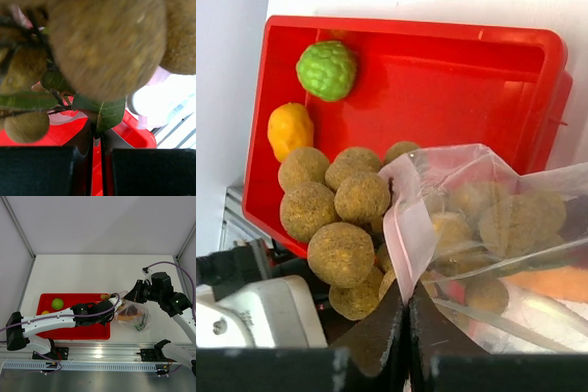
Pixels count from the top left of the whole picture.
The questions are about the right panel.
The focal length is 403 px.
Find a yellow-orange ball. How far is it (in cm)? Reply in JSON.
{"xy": [290, 129], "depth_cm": 56.8}
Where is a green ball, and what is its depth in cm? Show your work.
Position in the image: (327, 70)
Edge pixels: (307, 91), (349, 49)
Span in the image = √((349 − 307)² + (91 − 49)²) = 59 px
Actual span ≈ 7.5 cm
Depth = focal length × actual span ÷ span in the image = 403 × 7.5 ÷ 59 = 51.2 cm
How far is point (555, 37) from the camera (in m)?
0.303
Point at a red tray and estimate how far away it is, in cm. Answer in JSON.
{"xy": [466, 82], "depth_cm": 44.2}
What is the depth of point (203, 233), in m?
0.810
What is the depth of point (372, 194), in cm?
17.9
